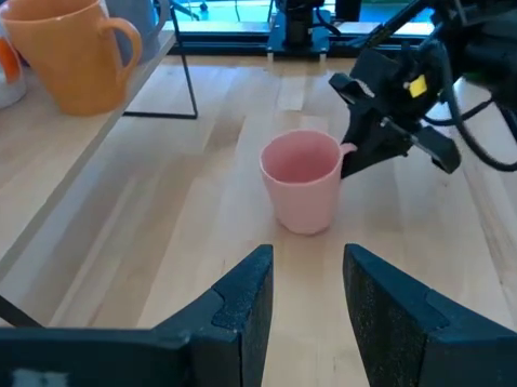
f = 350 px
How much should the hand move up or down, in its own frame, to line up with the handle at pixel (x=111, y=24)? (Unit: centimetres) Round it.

9 cm up

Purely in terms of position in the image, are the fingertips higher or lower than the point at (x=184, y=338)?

higher

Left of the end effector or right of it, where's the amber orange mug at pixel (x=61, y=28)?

left

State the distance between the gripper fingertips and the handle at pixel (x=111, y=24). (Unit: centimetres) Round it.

31 cm

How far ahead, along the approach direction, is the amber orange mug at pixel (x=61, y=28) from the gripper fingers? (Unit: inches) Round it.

9 in

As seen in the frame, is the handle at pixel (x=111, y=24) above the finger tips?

yes

